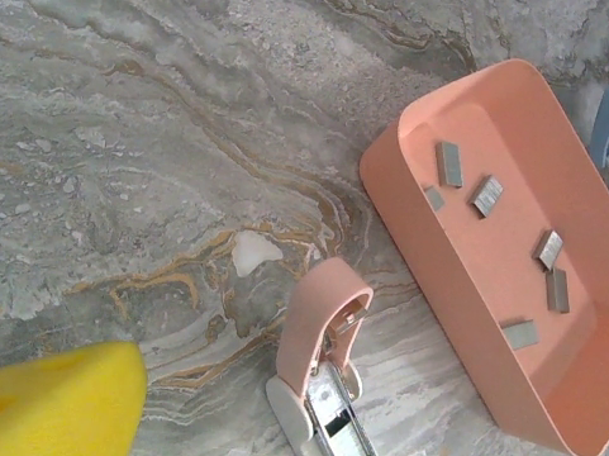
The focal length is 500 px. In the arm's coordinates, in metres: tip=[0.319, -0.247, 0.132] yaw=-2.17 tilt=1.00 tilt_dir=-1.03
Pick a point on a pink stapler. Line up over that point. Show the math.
Pink stapler: pixel (320, 407)
Where the gripper would land: (211, 388)
Error right in the image ≈ 0.035 m
Error up in the image ≈ -0.007 m
Image right, in the arm's axes = (cos(yaw), sin(yaw)) = (cos(-2.17), sin(-2.17)) = (-0.564, -0.826)
Image up, in the arm's axes = (-sin(yaw), cos(yaw)) = (0.826, -0.564)
Move = error right × image right + error up × image up = 0.035 × (-0.564, -0.826) + (-0.007) × (0.826, -0.564) = (-0.026, -0.025) m
Target = tip + move = (0.319, -0.247) + (-0.026, -0.025) = (0.293, -0.272) m
Length of the move = √((-0.026)² + (-0.025)²) = 0.036 m
Lined up before the move (within 0.02 m)? 0.036 ≥ 0.02, so no
